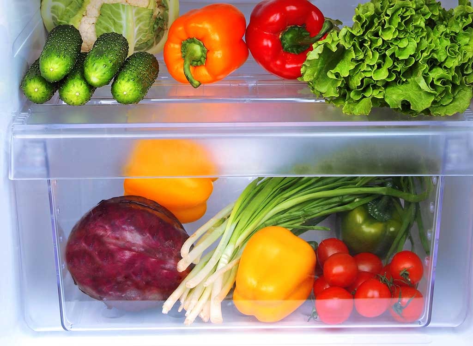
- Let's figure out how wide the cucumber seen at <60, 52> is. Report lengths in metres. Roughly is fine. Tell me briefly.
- 0.03 m wide.
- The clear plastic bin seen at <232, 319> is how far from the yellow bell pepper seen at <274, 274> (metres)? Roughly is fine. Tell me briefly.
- About 0.07 m, straight-line.
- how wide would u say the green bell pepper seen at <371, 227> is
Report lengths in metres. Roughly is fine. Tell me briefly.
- The green bell pepper seen at <371, 227>: about 0.07 m.
